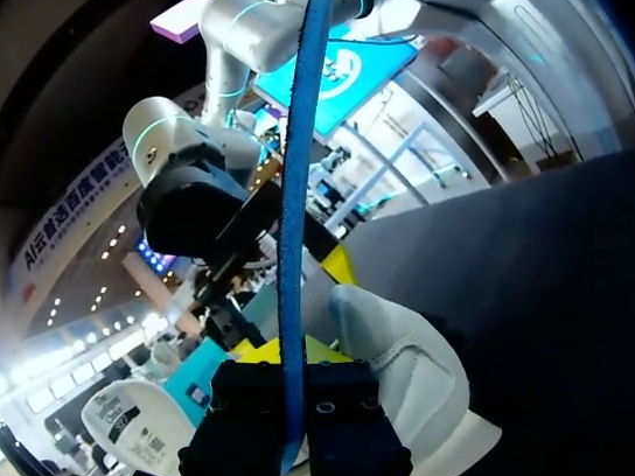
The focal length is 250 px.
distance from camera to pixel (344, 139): 10 ft
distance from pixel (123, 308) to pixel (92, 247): 7 ft
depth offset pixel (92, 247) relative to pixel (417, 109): 10 ft
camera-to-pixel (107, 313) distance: 16 ft
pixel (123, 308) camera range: 17 ft
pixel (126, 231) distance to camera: 18 ft
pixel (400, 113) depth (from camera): 10 ft
